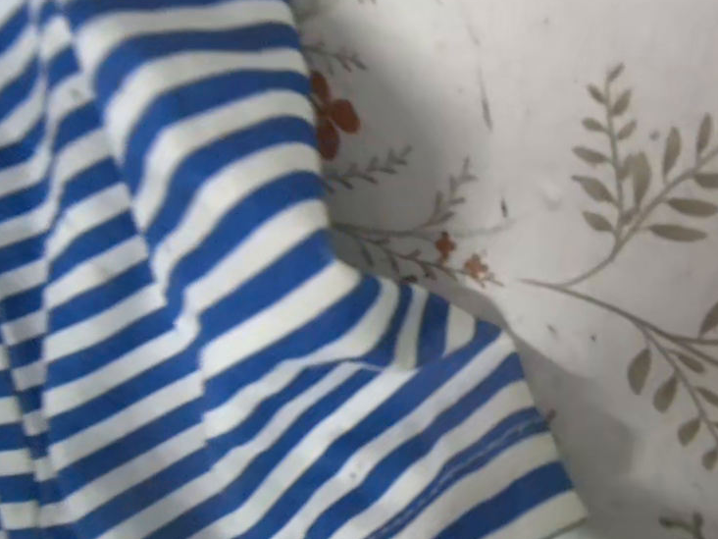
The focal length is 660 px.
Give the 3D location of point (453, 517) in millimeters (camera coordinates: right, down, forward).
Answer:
(16, 39, 110)

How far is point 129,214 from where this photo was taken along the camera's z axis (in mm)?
141

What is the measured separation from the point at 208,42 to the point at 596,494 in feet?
0.30

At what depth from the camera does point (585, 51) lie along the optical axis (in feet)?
0.31

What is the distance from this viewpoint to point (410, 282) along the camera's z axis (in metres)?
0.12

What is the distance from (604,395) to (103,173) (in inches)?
3.93

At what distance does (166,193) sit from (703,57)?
0.08 meters

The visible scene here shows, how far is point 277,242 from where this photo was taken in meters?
0.10

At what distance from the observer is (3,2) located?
0.505ft

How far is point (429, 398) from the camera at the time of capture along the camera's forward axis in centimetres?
11.3

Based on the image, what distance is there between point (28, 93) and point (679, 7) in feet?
0.42

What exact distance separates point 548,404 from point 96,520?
0.09m

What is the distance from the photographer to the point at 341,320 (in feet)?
0.34

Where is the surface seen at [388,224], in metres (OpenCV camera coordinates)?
(0.006, -0.007, 0.120)

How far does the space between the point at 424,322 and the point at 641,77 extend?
0.165 feet

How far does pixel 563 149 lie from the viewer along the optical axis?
9.9 cm

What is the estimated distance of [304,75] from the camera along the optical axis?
113 millimetres

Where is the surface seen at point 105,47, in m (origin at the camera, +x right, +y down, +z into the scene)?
(-0.035, -0.030, 0.111)
